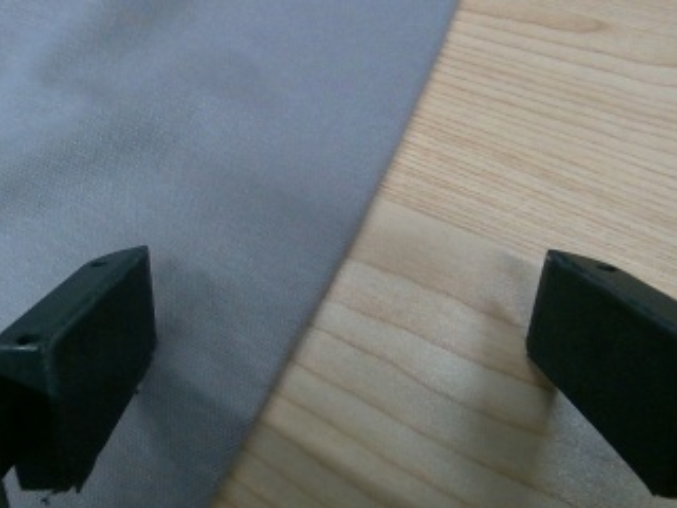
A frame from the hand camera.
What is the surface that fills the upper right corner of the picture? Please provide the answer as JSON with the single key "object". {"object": "light wooden surface"}
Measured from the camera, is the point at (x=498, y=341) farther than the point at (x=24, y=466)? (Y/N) Y
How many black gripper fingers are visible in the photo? Two gripper fingers
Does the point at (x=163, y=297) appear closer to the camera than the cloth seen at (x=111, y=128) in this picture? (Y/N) Y
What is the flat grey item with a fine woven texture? It is a piece of grey cloth.
